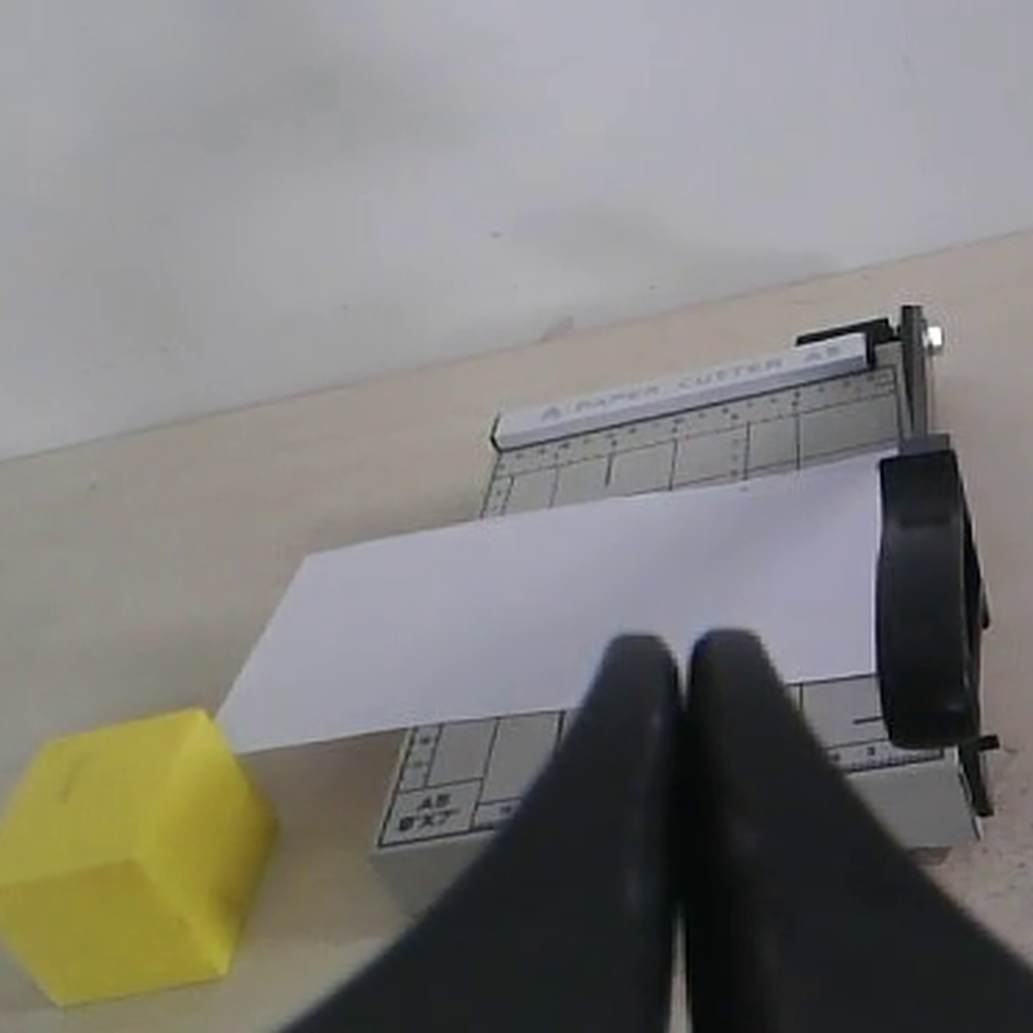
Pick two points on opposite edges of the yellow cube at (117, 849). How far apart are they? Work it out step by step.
Physical size: about 8.4 cm
Endpoints: (94, 732), (146, 991)
Size in pixels = sqrt((146 - 94)^2 + (991 - 732)^2) = 264 px
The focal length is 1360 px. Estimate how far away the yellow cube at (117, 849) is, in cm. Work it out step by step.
Distance from the camera = focal length * physical size / size in pixels = 1360 * 8.4 / 264 = 43.3 cm
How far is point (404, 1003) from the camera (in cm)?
6.5
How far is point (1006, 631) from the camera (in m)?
0.46
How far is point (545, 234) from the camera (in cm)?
71.5
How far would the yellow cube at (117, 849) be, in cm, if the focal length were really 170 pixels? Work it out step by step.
Distance from the camera = focal length * physical size / size in pixels = 170 * 8.4 / 264 = 5.4 cm
